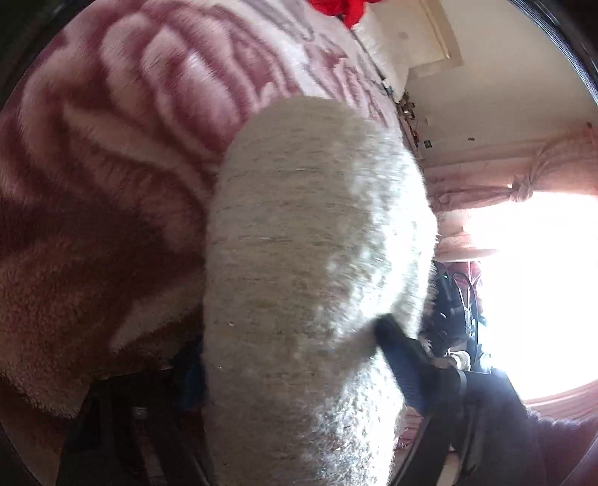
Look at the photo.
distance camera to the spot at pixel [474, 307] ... 122 centimeters
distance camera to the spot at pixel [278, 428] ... 9 centimeters
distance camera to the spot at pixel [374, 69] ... 73 centimeters
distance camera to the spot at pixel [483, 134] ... 131 centimeters
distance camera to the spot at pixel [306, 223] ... 10 centimeters
